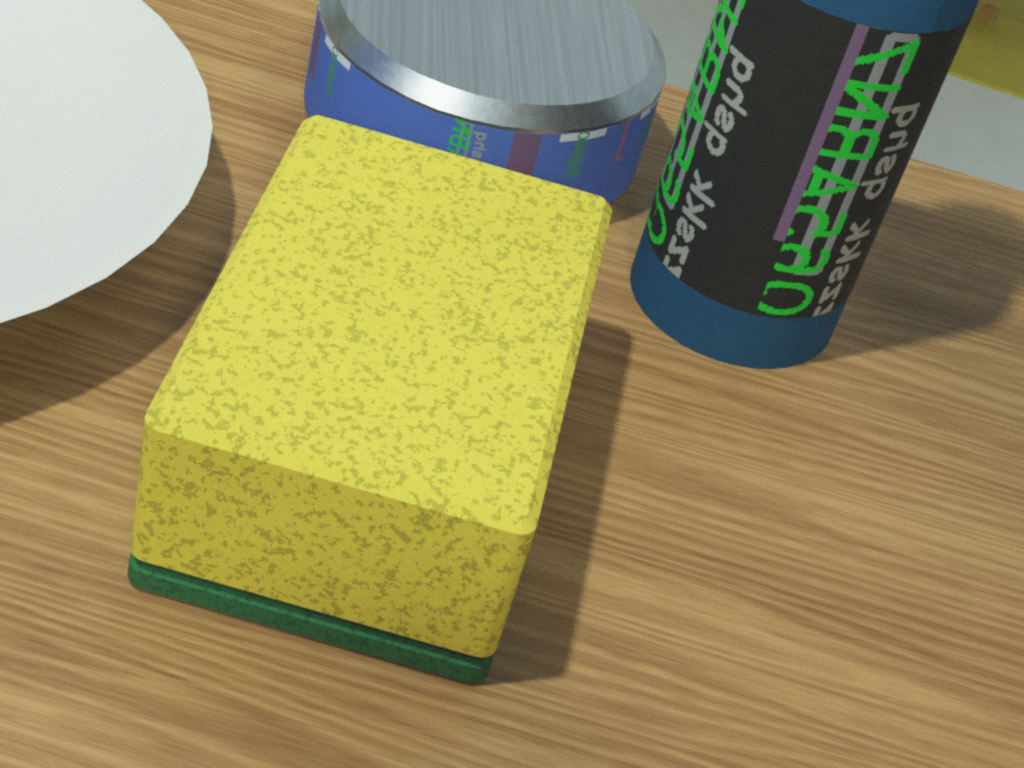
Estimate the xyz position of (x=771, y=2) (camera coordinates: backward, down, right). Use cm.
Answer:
(-34.0, -7.5, 5.1)

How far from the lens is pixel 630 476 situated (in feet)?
1.158

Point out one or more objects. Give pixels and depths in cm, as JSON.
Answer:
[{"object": "sponge", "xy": [372, 401], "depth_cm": 29.1}]

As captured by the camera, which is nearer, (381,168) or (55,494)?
(55,494)

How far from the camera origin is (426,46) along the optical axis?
39.5 cm

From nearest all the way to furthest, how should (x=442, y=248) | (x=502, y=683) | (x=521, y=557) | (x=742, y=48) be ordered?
(x=521, y=557) → (x=502, y=683) → (x=442, y=248) → (x=742, y=48)

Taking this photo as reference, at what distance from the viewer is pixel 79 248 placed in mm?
344

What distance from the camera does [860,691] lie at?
322 millimetres

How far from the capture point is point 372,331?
1.000 feet

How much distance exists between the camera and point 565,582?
0.327m

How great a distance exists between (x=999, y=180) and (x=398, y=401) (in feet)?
5.528

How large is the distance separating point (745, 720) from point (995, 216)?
204 millimetres

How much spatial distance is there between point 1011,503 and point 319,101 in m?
0.182

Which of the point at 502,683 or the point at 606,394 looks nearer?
the point at 502,683

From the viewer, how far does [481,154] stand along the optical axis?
38.9 centimetres

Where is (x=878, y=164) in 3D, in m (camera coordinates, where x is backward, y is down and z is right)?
(-0.357, -0.045, 0.076)

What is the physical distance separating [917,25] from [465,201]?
0.094m

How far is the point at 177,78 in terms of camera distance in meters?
0.384
